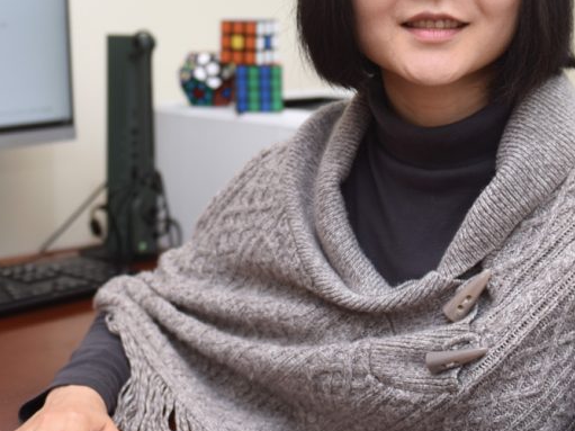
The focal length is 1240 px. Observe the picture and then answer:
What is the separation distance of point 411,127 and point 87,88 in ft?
3.08

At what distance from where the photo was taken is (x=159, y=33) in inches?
86.1

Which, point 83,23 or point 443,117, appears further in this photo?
point 83,23

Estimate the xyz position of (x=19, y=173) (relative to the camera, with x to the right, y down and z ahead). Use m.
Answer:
(-0.44, -0.07, 2.04)

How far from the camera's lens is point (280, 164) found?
142 cm

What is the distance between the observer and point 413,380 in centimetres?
118

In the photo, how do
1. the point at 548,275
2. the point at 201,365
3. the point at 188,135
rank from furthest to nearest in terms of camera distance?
1. the point at 188,135
2. the point at 201,365
3. the point at 548,275

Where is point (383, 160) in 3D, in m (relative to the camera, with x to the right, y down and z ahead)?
(0.10, -0.06, 1.36)

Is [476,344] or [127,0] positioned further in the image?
[127,0]

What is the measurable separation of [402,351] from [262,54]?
2.79ft

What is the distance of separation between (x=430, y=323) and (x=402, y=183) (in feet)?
0.58

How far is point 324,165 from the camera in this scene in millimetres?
1371

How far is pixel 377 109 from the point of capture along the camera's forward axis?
1354 mm

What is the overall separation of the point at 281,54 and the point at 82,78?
452 millimetres

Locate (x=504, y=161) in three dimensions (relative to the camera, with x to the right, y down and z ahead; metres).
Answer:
(0.21, -0.05, 1.20)

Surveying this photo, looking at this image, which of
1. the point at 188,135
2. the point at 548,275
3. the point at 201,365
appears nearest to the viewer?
the point at 548,275

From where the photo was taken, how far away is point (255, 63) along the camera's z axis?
193 centimetres

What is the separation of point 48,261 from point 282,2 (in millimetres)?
760

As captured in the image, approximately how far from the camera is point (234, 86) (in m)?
1.97

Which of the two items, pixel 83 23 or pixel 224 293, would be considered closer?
pixel 224 293

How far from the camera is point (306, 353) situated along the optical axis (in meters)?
1.27

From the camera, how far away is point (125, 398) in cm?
133

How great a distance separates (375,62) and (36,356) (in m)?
0.55
